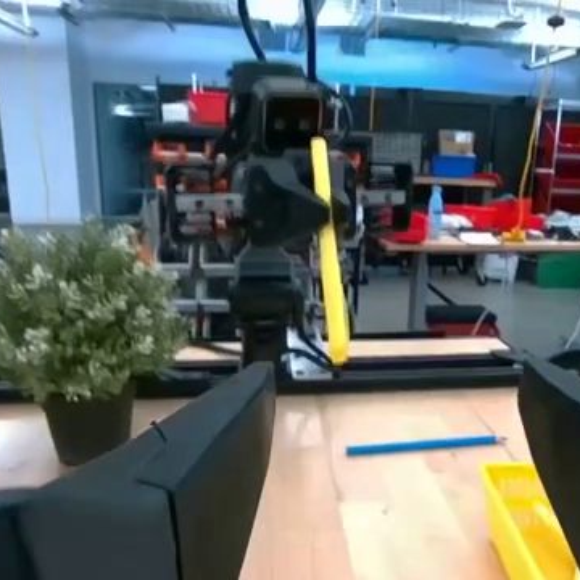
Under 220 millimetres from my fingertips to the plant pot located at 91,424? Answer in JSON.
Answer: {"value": false}
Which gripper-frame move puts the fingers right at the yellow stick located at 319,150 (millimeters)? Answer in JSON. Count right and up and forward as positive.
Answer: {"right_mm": -29, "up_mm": 21, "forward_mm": 268}
